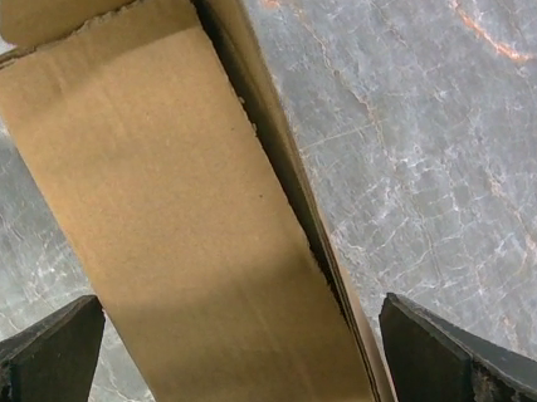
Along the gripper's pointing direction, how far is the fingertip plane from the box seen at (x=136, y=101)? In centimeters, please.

~2.9 centimeters

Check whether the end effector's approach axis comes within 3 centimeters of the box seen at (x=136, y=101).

no

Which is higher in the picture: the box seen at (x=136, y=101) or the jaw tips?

the box seen at (x=136, y=101)

